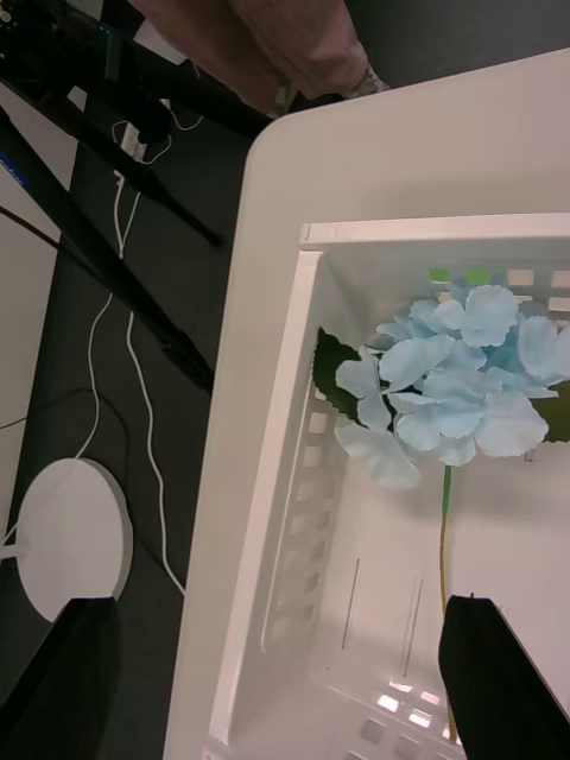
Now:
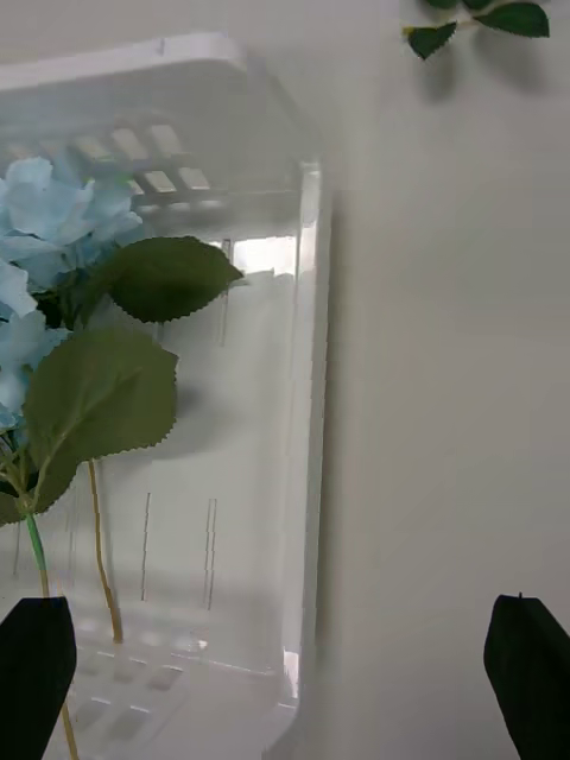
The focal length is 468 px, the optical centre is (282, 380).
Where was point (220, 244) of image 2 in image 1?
out of view
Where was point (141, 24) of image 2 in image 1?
[515, 127]
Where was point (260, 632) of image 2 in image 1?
out of view
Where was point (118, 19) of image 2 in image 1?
[487, 121]
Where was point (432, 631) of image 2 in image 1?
out of view
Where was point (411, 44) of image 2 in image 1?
out of view
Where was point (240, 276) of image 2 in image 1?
out of view
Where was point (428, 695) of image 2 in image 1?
out of view
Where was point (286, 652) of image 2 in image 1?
out of view
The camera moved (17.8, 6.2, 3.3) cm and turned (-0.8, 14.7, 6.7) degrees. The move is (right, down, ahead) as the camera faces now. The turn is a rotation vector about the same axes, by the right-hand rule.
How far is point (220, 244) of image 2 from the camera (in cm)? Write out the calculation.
Match in image 1: out of view, so can't triangulate
Depth ≈ 32.8 cm
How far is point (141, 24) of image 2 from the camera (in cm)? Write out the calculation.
Match in image 1: (515, 127)
Lens distortion: too large to triangulate
Depth ≈ 37.4 cm
